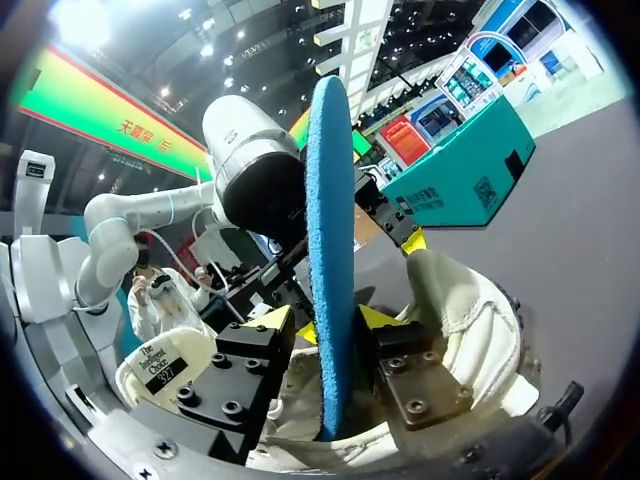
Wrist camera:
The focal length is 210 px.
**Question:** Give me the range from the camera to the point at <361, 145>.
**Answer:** About 7.85 m

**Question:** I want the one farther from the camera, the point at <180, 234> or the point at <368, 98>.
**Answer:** The point at <368, 98>

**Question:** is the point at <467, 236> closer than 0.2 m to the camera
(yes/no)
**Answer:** No

